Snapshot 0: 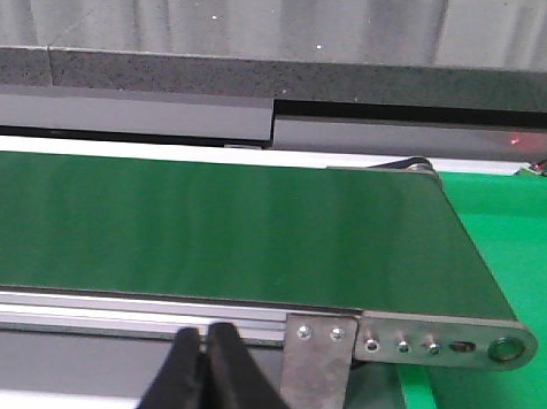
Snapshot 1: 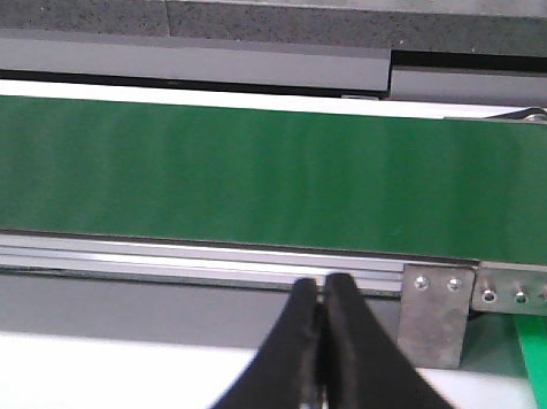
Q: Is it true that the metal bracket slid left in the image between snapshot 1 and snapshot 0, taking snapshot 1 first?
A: yes
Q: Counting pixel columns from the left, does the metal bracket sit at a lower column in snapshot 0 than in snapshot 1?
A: yes
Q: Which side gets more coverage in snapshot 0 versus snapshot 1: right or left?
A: right
